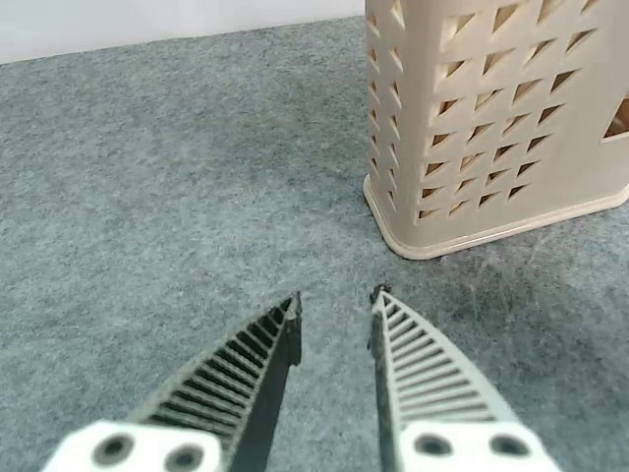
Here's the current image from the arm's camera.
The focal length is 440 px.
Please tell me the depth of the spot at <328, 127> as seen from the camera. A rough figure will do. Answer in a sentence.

The range from the camera to the spot at <328, 127> is 31 cm.

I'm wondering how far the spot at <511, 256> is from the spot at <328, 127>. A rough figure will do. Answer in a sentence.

From the spot at <328, 127> to the spot at <511, 256> it is 15 cm.

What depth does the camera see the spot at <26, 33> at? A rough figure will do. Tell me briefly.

The spot at <26, 33> sits 40 cm from the camera.

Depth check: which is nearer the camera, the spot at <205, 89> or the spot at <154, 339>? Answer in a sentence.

For the spot at <205, 89> versus the spot at <154, 339>, closer to the camera is the spot at <154, 339>.

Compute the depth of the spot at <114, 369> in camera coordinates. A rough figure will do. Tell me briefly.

The depth of the spot at <114, 369> is 22 cm.

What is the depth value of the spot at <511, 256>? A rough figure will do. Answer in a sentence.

The spot at <511, 256> lies at roughly 23 cm from the camera.

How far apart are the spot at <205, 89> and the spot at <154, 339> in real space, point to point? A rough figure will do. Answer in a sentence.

Measured in 3D, the distance from the spot at <205, 89> to the spot at <154, 339> is 22 cm.

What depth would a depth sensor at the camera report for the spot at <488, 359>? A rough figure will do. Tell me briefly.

The spot at <488, 359> sits 20 cm from the camera.

